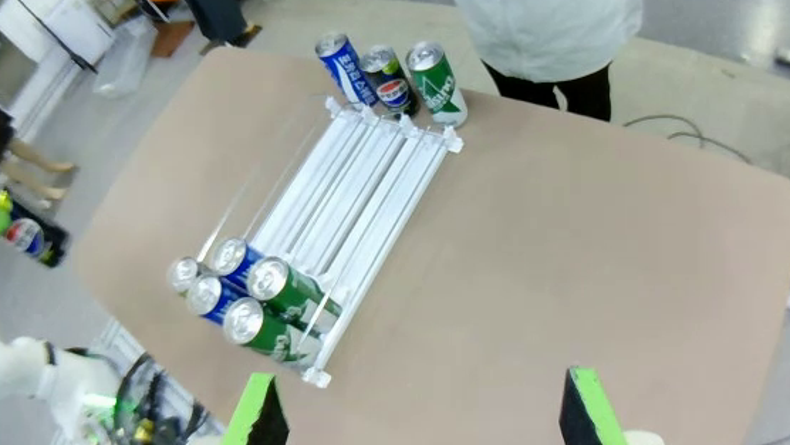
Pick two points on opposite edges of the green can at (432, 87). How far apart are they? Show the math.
Actual span ≈ 5.2 cm
Endpoints: (420, 93), (455, 77)
Apparent span = √((455 - 420)² + (93 - 77)²) = 38 px
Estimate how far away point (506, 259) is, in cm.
61.8
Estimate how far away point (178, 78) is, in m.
2.754
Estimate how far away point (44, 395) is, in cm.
72.9
